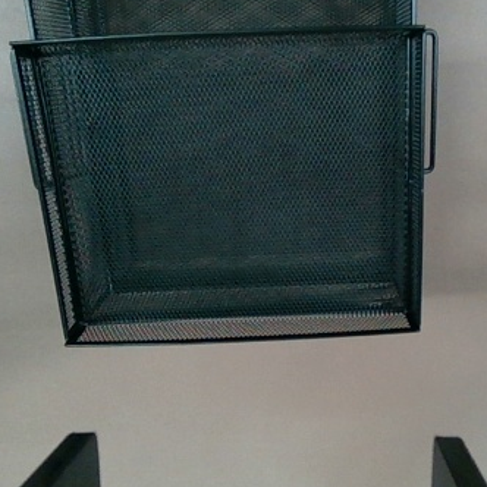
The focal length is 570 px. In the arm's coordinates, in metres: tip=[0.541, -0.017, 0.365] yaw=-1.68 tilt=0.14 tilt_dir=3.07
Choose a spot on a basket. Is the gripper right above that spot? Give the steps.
Basket: pixel (228, 165)
Where the gripper would land: (289, 210)
Offset right in the image ≈ -0.052 m
Offset up in the image ≈ 0.042 m
Image right, in the arm's axes = (cos(yaw), sin(yaw)) = (cos(-1.68), sin(-1.68)) = (-0.109, -0.994)
Image up, in the arm's axes = (-sin(yaw), cos(yaw)) = (0.994, -0.109)
Move = offset right × image right + offset up × image up = -0.052 × (-0.109, -0.994) + 0.042 × (0.994, -0.109) = (0.047, 0.047) m
Target = tip + move = (0.541, -0.017) + (0.047, 0.047) = (0.588, 0.030) m
Length of the move = √(0.047² + 0.047²) = 0.066 m
Lined up (within 0.02 m)? 0.066 ≥ 0.02, so no
